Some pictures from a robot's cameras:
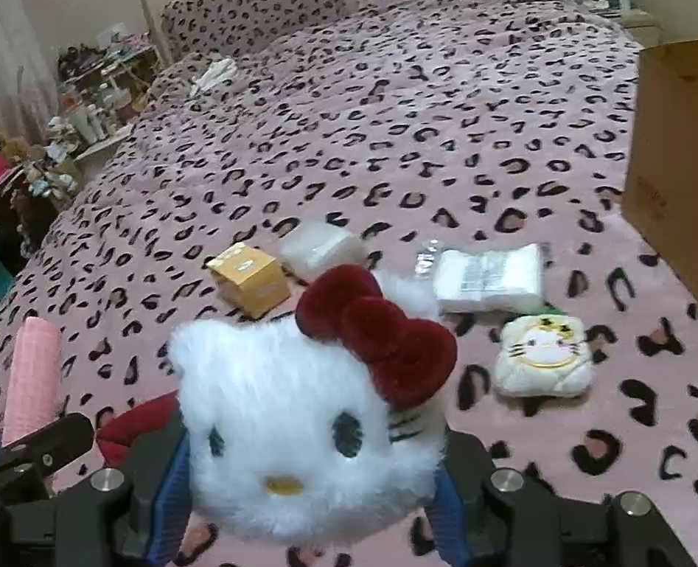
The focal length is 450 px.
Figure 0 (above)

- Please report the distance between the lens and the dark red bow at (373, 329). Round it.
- Approximately 3 inches
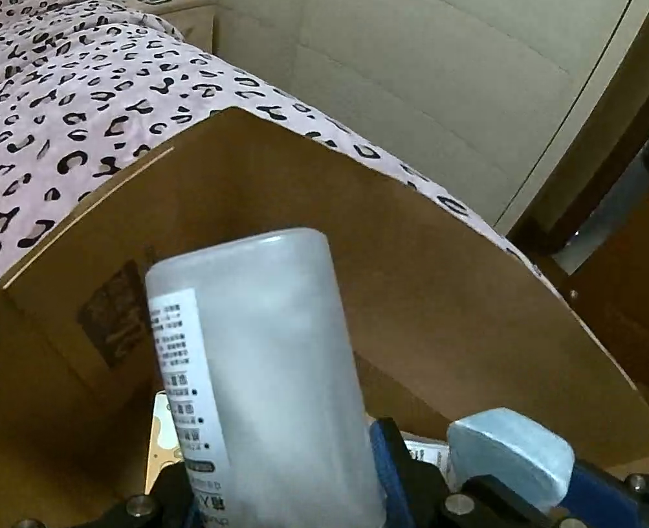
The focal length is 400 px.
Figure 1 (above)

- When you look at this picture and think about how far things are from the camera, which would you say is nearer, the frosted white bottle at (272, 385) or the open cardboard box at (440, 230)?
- The frosted white bottle
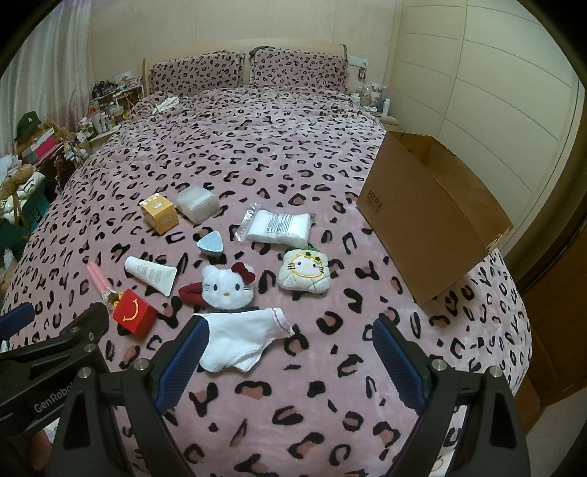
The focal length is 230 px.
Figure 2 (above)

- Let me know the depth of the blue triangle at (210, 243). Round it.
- Approximately 13 inches
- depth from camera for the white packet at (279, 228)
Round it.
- Approximately 14 inches
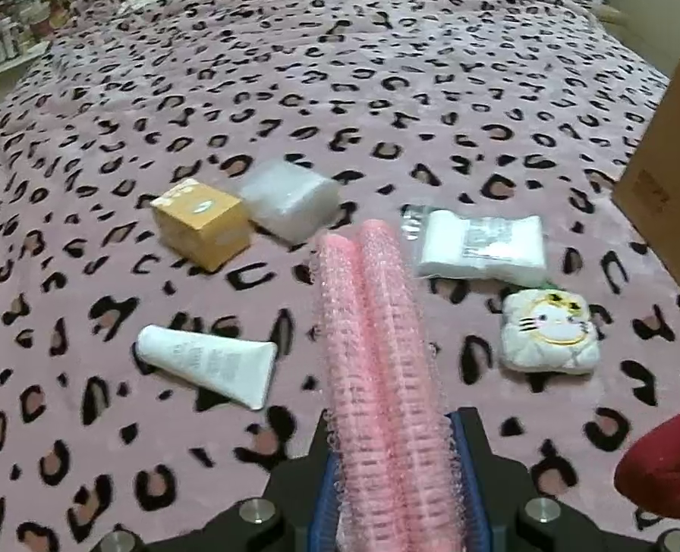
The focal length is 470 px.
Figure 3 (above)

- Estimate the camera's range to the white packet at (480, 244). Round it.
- Approximately 13 inches
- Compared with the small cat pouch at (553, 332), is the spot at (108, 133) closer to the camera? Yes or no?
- No
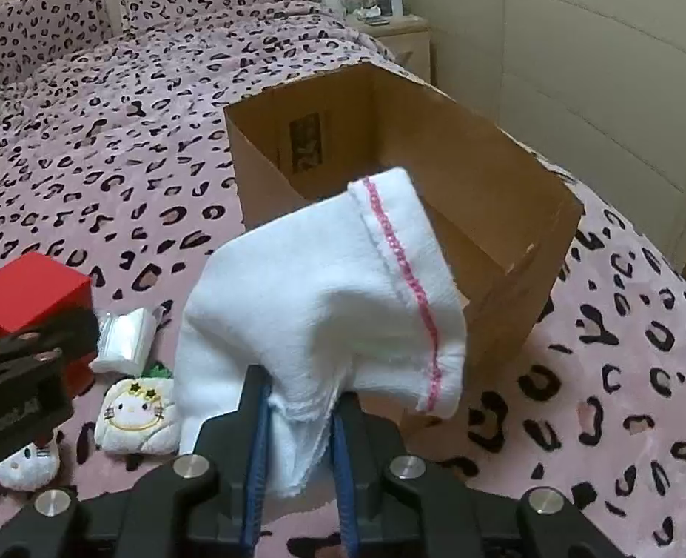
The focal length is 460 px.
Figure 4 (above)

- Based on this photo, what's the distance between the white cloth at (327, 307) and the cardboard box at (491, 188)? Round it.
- Approximately 10 inches
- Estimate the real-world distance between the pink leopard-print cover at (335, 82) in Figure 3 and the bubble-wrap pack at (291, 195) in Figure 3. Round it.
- Approximately 11 inches
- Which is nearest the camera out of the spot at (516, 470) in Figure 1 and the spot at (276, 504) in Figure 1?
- The spot at (276, 504) in Figure 1
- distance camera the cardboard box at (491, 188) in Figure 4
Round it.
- Approximately 13 inches
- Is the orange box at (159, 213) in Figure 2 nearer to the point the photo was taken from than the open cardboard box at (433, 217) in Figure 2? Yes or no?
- No
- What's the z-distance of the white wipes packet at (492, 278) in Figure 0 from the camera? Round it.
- Approximately 14 inches
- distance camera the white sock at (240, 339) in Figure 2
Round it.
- Approximately 10 inches
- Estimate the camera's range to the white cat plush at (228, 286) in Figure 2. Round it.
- Approximately 11 inches
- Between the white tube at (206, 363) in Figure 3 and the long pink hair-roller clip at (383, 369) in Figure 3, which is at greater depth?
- The white tube
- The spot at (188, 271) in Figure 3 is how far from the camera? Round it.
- Approximately 15 inches
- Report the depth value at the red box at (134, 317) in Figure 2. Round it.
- Approximately 10 inches
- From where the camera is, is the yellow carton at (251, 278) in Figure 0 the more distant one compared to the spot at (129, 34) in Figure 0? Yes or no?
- No
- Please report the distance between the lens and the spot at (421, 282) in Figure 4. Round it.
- Approximately 4 inches
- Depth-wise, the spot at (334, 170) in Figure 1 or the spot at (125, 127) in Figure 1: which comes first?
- The spot at (334, 170) in Figure 1
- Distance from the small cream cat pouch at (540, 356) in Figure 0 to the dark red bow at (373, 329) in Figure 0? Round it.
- Approximately 10 inches
